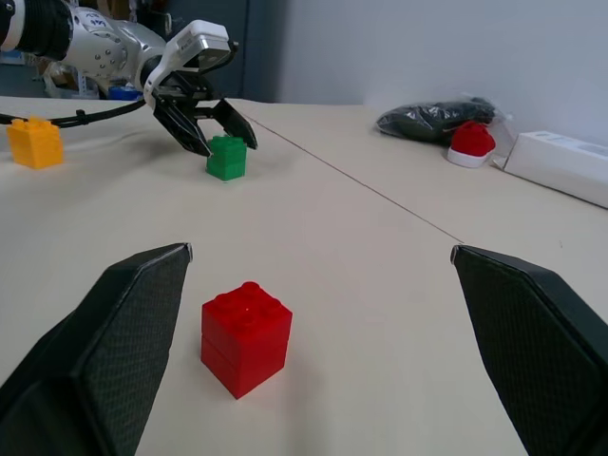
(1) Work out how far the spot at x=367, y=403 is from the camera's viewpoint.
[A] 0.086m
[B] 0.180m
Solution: [B]
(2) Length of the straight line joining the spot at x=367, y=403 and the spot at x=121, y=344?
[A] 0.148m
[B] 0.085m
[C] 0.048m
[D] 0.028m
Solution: [A]
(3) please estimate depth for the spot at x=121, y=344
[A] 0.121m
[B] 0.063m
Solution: [B]
